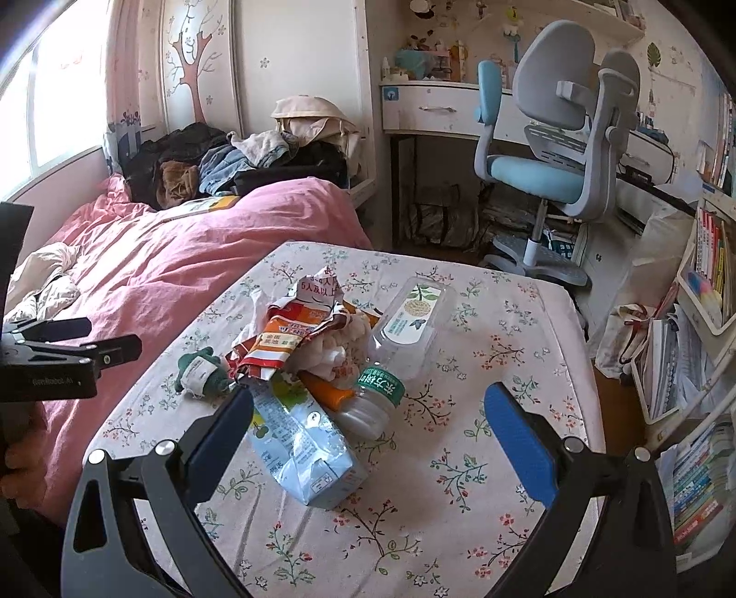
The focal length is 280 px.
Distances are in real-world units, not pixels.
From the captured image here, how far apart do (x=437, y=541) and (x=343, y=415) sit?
0.400 feet

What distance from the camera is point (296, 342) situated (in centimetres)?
22.3

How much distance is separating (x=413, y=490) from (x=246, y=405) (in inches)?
6.08

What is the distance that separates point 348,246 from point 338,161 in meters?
0.415

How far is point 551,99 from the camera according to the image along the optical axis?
412 mm

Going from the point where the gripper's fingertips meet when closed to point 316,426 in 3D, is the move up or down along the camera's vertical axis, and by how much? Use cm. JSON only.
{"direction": "down", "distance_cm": 4.8}

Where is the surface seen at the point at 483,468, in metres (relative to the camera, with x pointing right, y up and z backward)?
(0.093, -0.129, -0.189)

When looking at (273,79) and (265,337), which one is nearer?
(265,337)

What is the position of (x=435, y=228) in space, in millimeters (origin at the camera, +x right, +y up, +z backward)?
(329, 393, -1315)

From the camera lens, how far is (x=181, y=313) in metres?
0.347

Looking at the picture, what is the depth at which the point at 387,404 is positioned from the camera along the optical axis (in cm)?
20.7

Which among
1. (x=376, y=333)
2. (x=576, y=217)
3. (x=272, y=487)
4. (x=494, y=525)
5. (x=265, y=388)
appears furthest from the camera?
(x=576, y=217)

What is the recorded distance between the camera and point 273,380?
0.226m

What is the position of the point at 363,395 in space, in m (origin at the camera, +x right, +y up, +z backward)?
(-0.003, -0.065, -0.207)

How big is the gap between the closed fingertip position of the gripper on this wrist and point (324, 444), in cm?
7.8

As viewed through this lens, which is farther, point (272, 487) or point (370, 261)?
point (370, 261)

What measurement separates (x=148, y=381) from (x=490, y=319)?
42.8 centimetres

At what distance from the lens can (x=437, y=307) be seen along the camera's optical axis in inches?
10.38

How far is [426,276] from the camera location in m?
0.402

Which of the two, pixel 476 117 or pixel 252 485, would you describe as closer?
pixel 252 485

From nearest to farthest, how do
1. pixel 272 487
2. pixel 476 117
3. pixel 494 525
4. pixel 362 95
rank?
1. pixel 494 525
2. pixel 272 487
3. pixel 476 117
4. pixel 362 95

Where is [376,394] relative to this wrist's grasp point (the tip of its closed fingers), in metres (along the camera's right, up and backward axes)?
(0.006, -0.028, -0.079)

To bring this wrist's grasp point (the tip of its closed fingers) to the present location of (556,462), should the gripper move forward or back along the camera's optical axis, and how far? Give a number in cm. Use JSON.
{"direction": "back", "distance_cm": 7.2}

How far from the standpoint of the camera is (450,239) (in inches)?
52.40

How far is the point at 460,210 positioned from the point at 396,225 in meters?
0.324

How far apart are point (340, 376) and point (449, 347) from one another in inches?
5.24

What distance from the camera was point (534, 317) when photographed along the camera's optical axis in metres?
0.322
